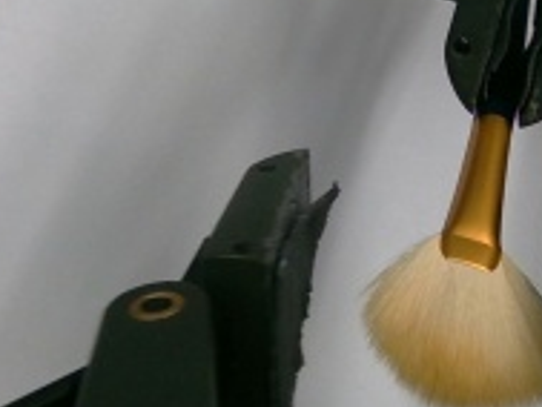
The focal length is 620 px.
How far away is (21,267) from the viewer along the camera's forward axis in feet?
0.68

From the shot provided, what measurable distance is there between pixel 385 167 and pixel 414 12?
7.2 centimetres

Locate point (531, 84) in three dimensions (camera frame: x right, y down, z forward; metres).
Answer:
(0.047, -0.021, 0.105)

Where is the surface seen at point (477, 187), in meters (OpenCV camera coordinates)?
(0.032, -0.002, 0.092)

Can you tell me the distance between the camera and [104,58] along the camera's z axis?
0.771 ft

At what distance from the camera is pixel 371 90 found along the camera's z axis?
22.9 cm

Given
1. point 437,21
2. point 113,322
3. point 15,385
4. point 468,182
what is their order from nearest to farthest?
point 113,322 < point 468,182 < point 15,385 < point 437,21

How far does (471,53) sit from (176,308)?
0.07 metres

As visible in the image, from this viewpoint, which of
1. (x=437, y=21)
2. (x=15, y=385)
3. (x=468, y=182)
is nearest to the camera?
(x=468, y=182)

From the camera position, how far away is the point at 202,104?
0.23 meters

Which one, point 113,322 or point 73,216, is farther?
point 73,216

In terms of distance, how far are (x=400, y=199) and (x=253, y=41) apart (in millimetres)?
83

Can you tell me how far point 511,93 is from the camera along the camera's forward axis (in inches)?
4.25

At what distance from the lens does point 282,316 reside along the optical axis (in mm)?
78

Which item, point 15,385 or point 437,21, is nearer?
point 15,385

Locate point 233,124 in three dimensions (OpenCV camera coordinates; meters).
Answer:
(-0.012, -0.028, 0.224)

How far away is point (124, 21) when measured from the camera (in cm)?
24.2

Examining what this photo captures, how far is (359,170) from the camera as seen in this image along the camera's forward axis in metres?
0.22

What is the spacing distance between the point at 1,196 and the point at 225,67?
0.278 feet

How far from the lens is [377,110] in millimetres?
225

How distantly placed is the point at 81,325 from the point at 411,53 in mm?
149

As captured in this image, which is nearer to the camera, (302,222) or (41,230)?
(302,222)
